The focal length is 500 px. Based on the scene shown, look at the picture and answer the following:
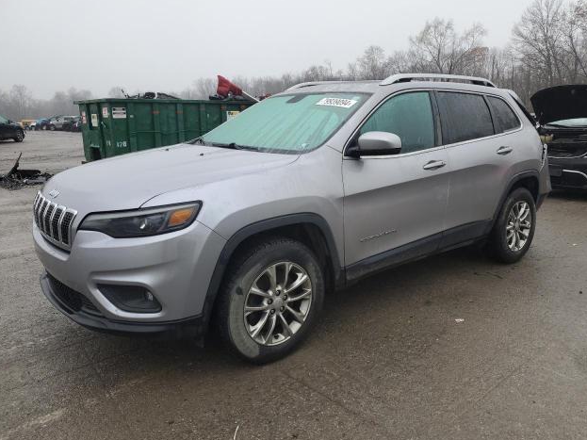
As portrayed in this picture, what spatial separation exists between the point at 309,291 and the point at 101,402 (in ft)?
4.47

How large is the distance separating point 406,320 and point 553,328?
1.05 metres

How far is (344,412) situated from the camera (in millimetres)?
2674

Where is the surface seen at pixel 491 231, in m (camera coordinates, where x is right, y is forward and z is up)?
(1.88, 4.76, -0.11)

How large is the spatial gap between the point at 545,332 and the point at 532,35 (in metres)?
51.0

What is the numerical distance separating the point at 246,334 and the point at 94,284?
2.96ft

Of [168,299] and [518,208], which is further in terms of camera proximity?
[518,208]

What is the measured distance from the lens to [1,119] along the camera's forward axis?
91.2 feet

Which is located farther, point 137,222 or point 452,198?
point 452,198

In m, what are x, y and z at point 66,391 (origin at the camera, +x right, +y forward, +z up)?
(-1.31, 2.90, -0.99)

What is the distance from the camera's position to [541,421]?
2583mm

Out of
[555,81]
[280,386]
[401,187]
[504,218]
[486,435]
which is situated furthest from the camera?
[555,81]

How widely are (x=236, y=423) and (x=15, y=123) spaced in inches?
1216

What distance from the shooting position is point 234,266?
2.89 m

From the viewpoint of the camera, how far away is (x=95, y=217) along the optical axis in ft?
8.76

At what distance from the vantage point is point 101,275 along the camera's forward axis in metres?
2.63

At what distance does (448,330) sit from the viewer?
3.63 meters

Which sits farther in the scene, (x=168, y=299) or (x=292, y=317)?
(x=292, y=317)

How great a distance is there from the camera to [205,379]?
9.90 feet

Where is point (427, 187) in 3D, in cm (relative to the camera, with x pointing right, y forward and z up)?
(103, 388, 25)

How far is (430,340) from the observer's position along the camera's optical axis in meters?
3.48

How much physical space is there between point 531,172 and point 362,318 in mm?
2443

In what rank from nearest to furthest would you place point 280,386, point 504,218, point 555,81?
1. point 280,386
2. point 504,218
3. point 555,81
